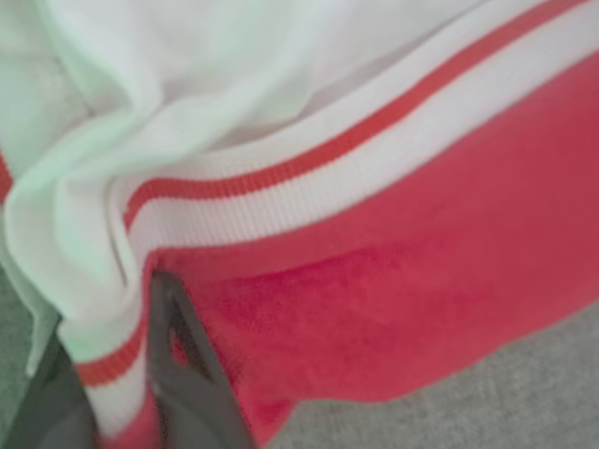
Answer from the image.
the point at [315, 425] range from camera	12.6 cm
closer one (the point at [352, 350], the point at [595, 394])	the point at [352, 350]
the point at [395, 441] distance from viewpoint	13.6 cm
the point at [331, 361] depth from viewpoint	11.3 cm
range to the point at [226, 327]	10.3 cm
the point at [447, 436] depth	14.3 cm
